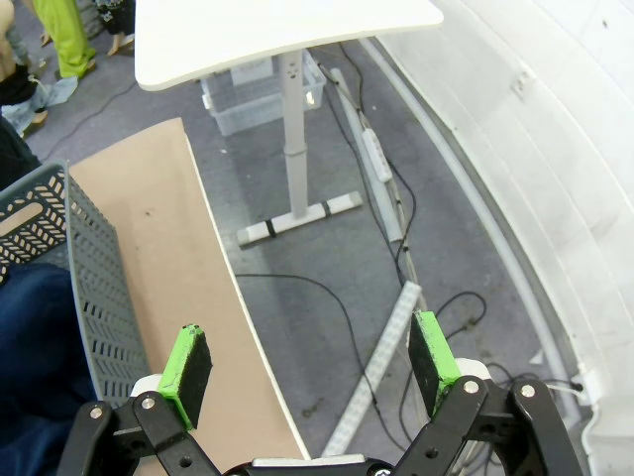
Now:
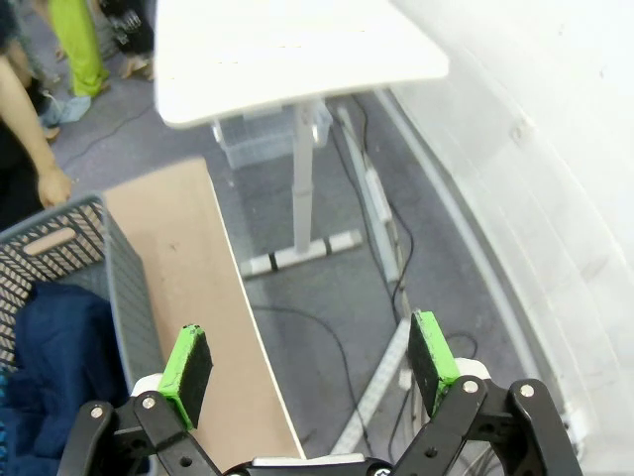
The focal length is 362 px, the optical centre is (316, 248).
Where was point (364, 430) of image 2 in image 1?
[372, 396]
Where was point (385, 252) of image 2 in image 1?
[387, 212]
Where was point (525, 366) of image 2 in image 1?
[536, 325]
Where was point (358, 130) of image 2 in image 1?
[353, 90]
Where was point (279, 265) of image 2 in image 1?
[277, 230]
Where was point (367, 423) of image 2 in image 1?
[375, 389]
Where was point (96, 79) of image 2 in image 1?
[81, 59]
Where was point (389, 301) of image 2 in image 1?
[393, 262]
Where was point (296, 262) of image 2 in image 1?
[294, 226]
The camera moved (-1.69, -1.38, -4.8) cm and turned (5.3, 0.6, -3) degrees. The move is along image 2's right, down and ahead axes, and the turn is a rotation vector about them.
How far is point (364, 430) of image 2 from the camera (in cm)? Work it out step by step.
Same point in image 1: (372, 396)
Lens distortion: too large to triangulate
Depth ≈ 113.8 cm
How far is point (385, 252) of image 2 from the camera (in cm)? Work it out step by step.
Same point in image 1: (387, 212)
Lens distortion: small
Corrected for the turn = (387, 212) rotated by (-5.3, -0.6, 3) degrees = (384, 249)
Parallax in y = 249 - 252 = -3 px, too small to triangulate
Depth ≈ 144.9 cm
